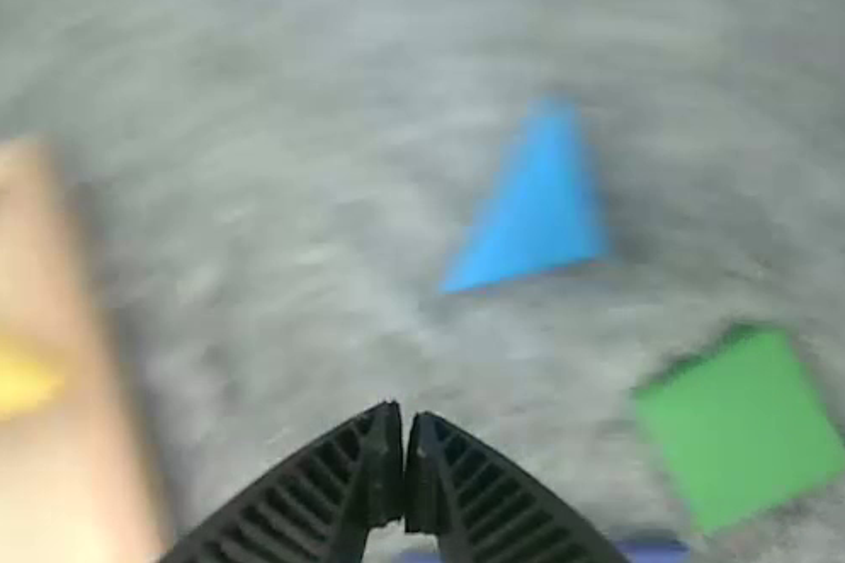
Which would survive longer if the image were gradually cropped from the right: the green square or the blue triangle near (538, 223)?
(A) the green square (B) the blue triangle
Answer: (B)
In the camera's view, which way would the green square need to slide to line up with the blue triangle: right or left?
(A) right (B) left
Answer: (B)
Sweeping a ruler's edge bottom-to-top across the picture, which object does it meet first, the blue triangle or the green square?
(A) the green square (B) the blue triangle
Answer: (A)
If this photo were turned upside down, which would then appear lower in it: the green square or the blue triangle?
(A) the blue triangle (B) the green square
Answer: (A)
